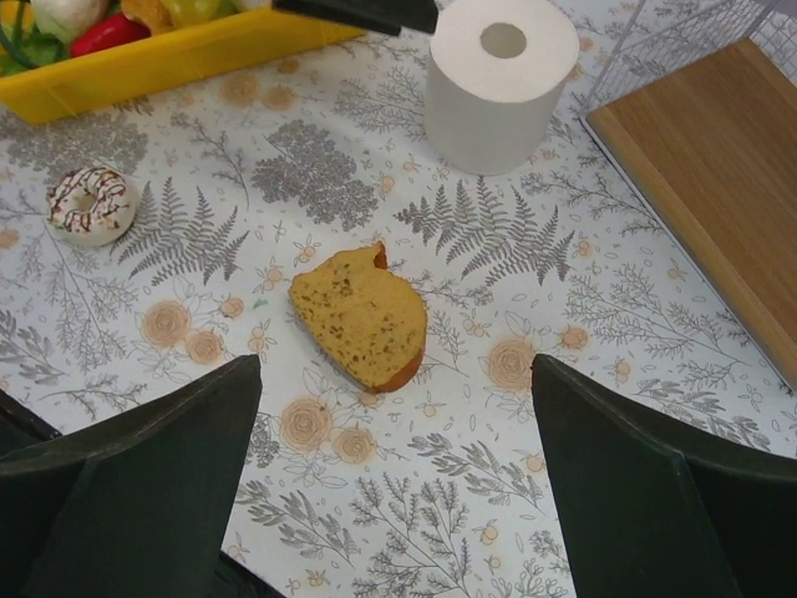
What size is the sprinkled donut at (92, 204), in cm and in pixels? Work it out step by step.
True size ~ 7.2 cm
Edges: (61, 237), (123, 175)
Apparent size = sqrt((123 - 61)**2 + (237 - 175)**2) = 88 px
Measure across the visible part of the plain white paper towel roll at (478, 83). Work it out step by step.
True size ~ 10.1 cm
Edges: (427, 78), (560, 92)
Apparent size = sqrt((560 - 427)**2 + (92 - 78)**2) = 134 px
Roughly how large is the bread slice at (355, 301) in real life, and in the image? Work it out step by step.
True size ~ 11.5 cm
Edges: (326, 260), (410, 378)
Apparent size = sqrt((410 - 326)**2 + (378 - 260)**2) = 145 px
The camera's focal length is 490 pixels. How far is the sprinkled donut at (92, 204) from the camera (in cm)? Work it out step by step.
Depth = focal length * true size / apparent size = 490 * 7.2 / 88 = 40.1 cm
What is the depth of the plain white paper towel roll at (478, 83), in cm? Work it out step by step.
Depth = focal length * true size / apparent size = 490 * 10.1 / 134 = 36.9 cm
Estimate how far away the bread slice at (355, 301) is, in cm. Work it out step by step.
Depth = focal length * true size / apparent size = 490 * 11.5 / 145 = 38.9 cm
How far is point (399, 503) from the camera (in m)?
0.364
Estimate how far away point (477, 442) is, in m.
0.376
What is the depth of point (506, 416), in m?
0.382
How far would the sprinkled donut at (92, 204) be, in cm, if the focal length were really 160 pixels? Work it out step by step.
Depth = focal length * true size / apparent size = 160 * 7.2 / 88 = 13.1 cm
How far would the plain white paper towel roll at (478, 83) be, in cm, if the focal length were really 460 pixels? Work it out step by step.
Depth = focal length * true size / apparent size = 460 * 10.1 / 134 = 34.7 cm
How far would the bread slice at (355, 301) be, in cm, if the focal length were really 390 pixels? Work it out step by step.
Depth = focal length * true size / apparent size = 390 * 11.5 / 145 = 30.9 cm
